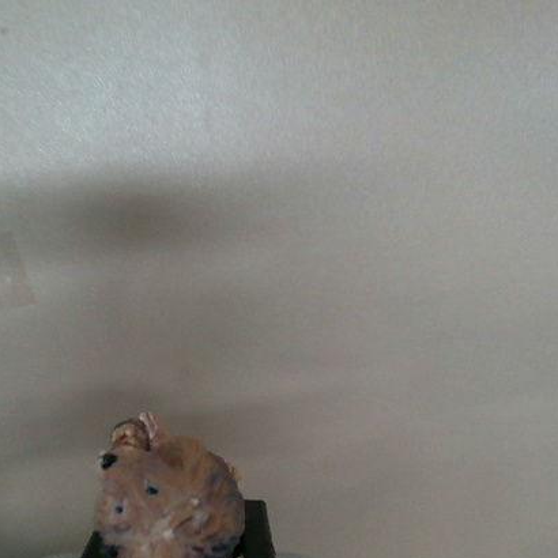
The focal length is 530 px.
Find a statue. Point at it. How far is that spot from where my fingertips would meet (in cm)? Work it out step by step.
Where the fingertips would meet: at (184, 531), depth ≈ 16.4 cm
Statue: at (169, 516), depth ≈ 11.4 cm
Forward = object depth - fingertip depth = 11.4 - 16.4 = -5.0 cm
Right of the fingertips ≈ 0.0 cm
Down from the fingertips ≈ -2.3 cm
Straight-line distance = sqrt(forward^2 + right^2 + down^2) = sqrt((-5.0)^2 + 0.0^2 + (-2.3)^2) = 5.5 cm
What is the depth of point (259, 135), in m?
0.21
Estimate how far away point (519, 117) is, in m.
0.22
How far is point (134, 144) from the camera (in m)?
0.20
